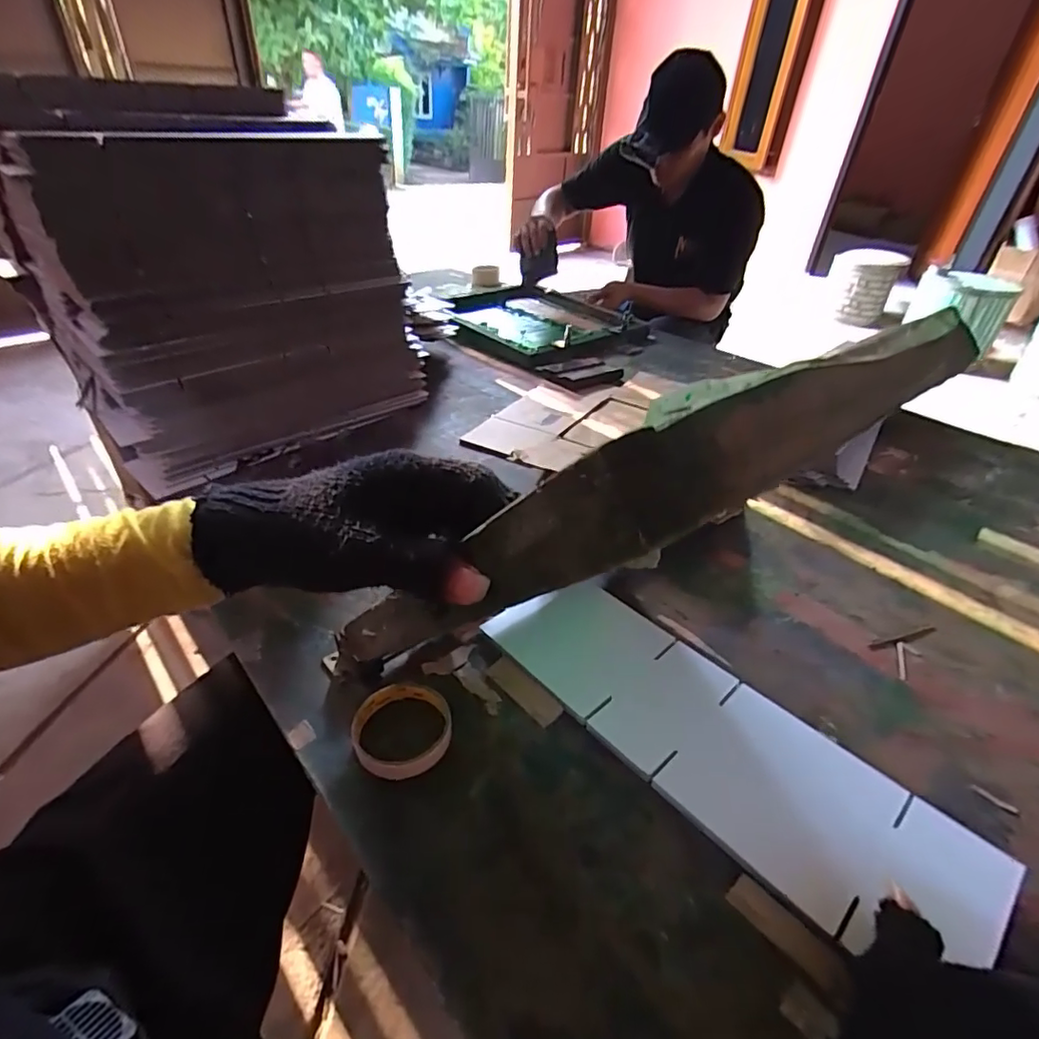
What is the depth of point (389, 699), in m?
0.468
